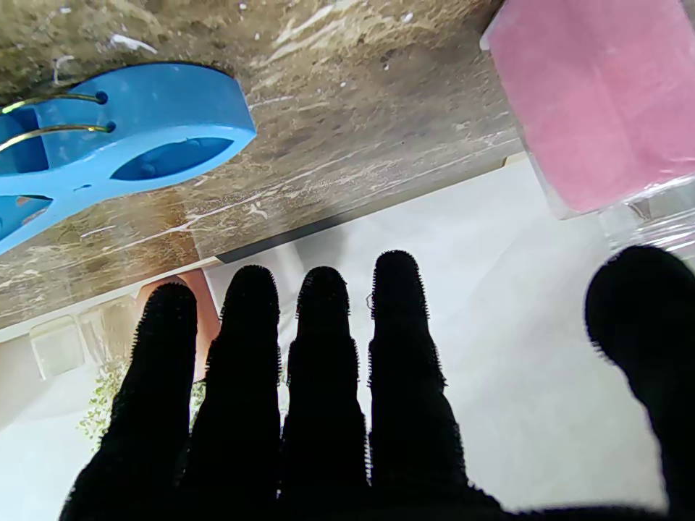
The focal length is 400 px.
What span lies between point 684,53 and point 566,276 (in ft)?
1.877

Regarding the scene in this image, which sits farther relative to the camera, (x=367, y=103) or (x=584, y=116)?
(x=367, y=103)

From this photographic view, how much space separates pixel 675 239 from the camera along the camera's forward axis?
162 millimetres

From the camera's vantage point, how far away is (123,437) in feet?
0.258

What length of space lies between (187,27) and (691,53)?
181 mm

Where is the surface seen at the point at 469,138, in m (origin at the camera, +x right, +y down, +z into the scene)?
(0.121, -0.122, 0.402)

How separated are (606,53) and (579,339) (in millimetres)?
598

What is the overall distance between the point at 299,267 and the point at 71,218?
389 mm

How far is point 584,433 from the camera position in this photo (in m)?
0.627

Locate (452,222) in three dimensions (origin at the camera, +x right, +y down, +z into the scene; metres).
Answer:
(0.169, -0.062, 0.656)

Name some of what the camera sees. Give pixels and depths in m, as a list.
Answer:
- bottle [612, 102]: 0.156 m
- blue clip [92, 145]: 0.131 m

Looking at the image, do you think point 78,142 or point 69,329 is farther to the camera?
point 69,329

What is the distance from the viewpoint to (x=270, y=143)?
24.0cm

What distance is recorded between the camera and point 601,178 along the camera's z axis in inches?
6.54

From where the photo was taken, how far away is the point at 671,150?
0.502 ft

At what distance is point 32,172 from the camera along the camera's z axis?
12.8 centimetres

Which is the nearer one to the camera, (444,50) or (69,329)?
(444,50)

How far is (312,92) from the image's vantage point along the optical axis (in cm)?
20.1
